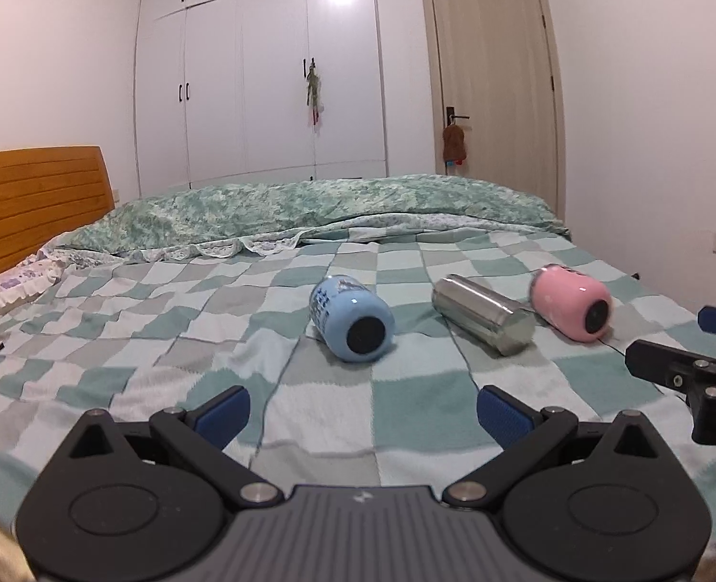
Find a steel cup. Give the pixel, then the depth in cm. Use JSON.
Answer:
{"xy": [484, 313], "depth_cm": 38.1}

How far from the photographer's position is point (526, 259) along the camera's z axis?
25.74 inches

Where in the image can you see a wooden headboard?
(42,197)

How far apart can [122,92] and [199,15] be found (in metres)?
0.707

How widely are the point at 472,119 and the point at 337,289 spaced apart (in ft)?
6.379

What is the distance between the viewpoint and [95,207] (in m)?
1.477

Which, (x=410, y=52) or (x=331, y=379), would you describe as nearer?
(x=331, y=379)

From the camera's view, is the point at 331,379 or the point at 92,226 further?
the point at 92,226

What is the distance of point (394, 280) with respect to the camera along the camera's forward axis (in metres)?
0.633

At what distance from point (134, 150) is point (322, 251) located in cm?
198.1

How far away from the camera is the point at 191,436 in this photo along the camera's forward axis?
0.079 meters

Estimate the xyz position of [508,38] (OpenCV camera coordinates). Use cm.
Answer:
(93.8, -160.6, 169.3)

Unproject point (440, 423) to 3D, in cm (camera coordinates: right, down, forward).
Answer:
(6.7, 10.7, 27.0)

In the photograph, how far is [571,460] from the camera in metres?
0.081

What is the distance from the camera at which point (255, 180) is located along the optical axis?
2.020 metres

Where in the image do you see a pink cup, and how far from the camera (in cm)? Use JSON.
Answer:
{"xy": [570, 308], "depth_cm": 36.1}

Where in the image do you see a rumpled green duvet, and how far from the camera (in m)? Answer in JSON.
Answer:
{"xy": [318, 211], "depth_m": 0.963}

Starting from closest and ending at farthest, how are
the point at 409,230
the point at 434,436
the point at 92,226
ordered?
the point at 434,436, the point at 409,230, the point at 92,226

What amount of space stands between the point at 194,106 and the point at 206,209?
1301mm

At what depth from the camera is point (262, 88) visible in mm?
1835

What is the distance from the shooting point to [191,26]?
5.462ft

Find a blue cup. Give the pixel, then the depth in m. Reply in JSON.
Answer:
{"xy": [351, 319], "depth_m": 0.361}
